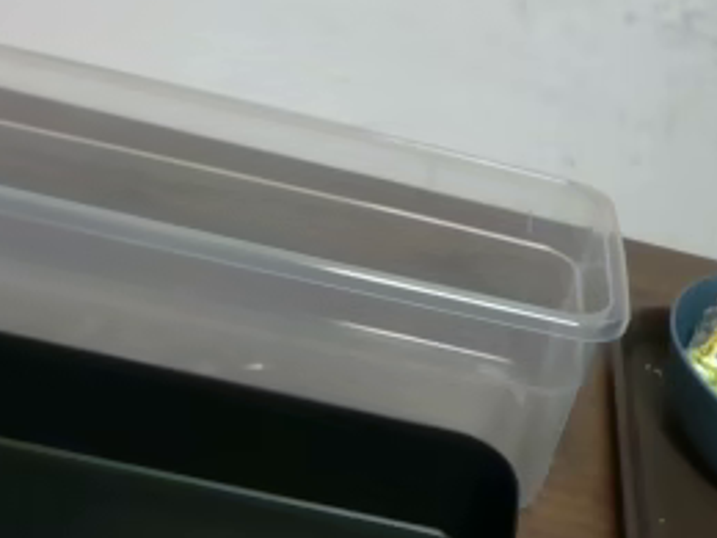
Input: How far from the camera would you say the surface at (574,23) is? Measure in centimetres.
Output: 55.9 centimetres
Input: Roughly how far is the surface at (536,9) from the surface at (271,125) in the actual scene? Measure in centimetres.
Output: 22.1 centimetres
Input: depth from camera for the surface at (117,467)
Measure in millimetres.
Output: 344 millimetres
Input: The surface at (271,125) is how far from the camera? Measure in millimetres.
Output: 428 millimetres
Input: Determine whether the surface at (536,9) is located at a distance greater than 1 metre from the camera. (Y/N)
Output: N
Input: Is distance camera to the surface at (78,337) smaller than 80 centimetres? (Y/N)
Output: Y
